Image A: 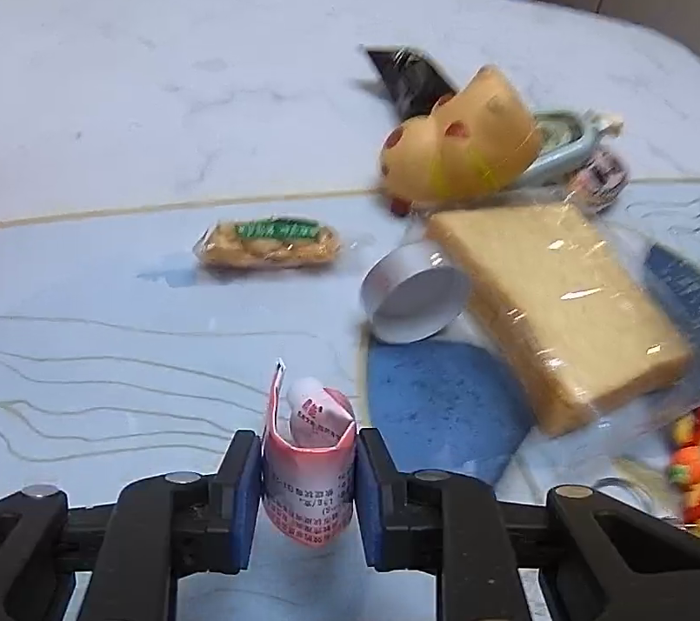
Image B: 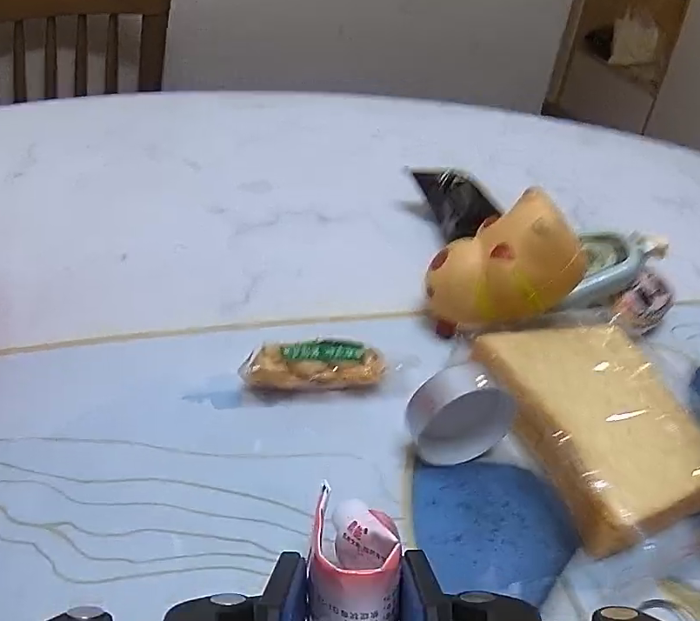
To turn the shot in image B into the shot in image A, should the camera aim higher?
no
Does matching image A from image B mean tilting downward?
yes
